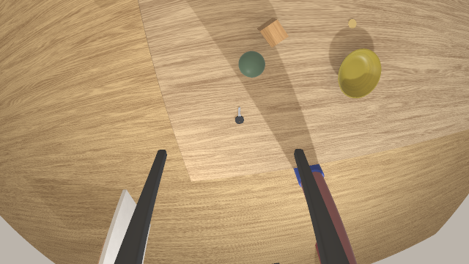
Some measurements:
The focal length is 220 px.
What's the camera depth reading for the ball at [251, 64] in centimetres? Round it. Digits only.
42

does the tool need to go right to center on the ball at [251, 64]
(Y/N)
Y

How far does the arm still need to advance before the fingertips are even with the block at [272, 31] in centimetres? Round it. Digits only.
32

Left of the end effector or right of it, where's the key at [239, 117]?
right

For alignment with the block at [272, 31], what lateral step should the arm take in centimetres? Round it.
right: 8

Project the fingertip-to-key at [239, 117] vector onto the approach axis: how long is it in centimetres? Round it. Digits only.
34

